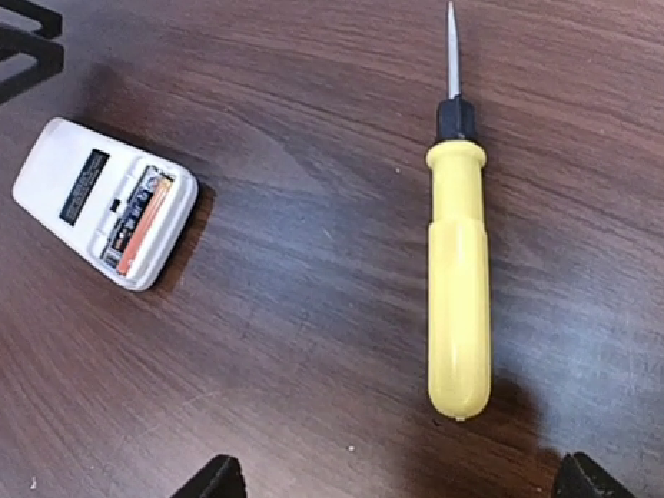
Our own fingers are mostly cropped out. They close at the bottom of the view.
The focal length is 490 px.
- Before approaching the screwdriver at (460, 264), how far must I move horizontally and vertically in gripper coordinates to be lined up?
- 0.7 inches right, then 0.9 inches up
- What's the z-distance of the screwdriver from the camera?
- 5.3 inches
